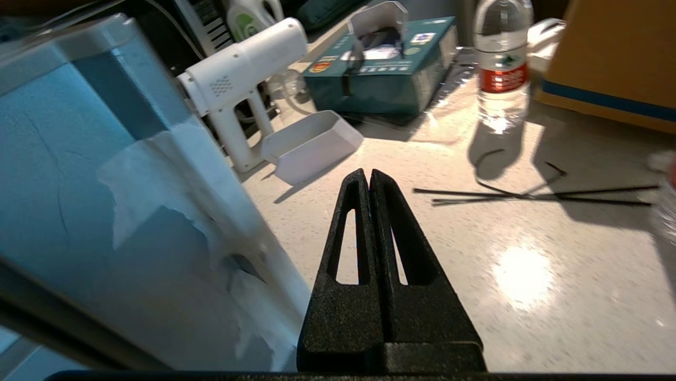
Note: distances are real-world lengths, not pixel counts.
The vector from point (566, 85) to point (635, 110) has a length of 3.1 in.
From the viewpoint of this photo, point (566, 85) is 16.7 in away.
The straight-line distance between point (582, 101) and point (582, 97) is 0.2 in.
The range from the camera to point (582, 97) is 16.6 in.
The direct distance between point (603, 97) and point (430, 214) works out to 9.9 in.
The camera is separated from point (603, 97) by 16.0 in.
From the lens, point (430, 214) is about 16.5 in away.
